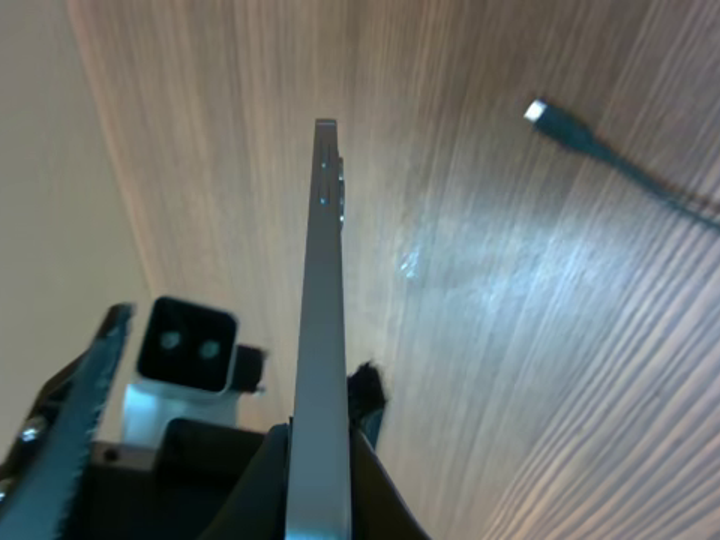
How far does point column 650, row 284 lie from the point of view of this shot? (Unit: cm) Approx. 25.3 cm.
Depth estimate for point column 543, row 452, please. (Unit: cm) Approx. 36.1 cm.
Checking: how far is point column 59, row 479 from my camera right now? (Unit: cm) Approx. 11.7 cm.
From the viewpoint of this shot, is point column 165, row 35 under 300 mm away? No.
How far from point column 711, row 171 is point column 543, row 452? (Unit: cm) Approx. 22.7 cm.
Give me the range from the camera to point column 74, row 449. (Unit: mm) Approx. 117 mm.
